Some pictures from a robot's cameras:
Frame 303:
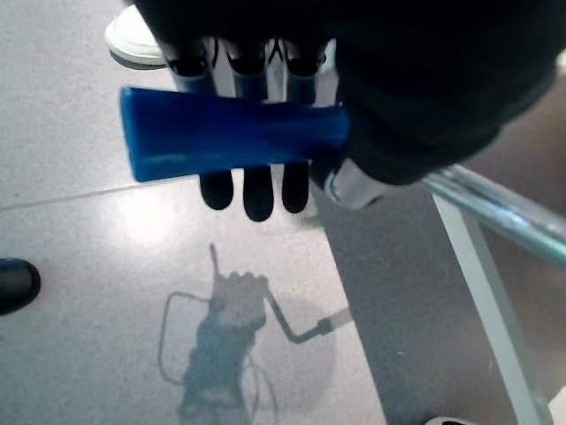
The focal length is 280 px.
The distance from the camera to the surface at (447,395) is 48.1 cm.
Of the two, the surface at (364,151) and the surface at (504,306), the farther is the surface at (504,306).
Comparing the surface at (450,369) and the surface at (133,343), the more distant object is the surface at (450,369).
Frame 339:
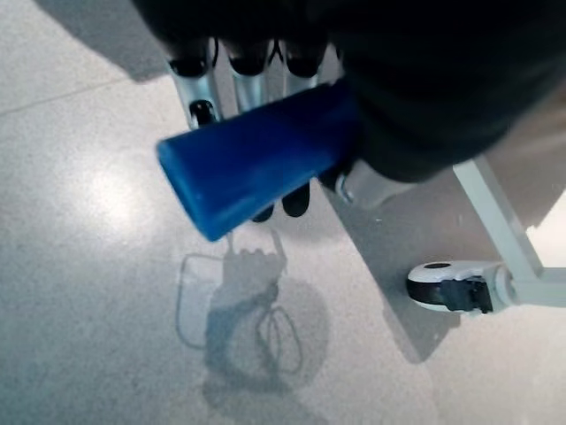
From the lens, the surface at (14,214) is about 32.8 cm away.
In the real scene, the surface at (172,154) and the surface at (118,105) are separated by 40.7 cm, point to point.
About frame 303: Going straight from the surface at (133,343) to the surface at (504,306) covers 49.0 cm.
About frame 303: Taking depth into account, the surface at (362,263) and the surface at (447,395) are 26.7 cm apart.
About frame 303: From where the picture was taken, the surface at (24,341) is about 33.6 cm away.
